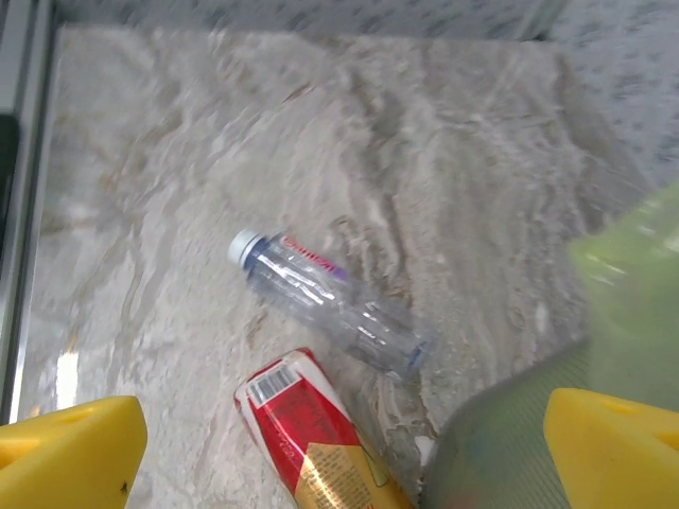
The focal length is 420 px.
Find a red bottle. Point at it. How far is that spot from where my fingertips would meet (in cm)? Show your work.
Where the fingertips would meet: at (345, 411), depth ~ 9.3 cm
Red bottle: at (316, 429), depth ~ 25.6 cm
Ahead = object depth - fingertip depth = 25.6 - 9.3 = 16.3 cm
Right of the fingertips ~ -1.6 cm
Down from the fingertips ~ 7.3 cm
Straight-line distance = sqrt(ahead**2 + right**2 + down**2) = sqrt(16.3**2 + (-1.6)**2 + 7.3**2) = 17.9 cm
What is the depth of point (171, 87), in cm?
46.5
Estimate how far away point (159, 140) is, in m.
0.43
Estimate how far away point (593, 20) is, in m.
0.62
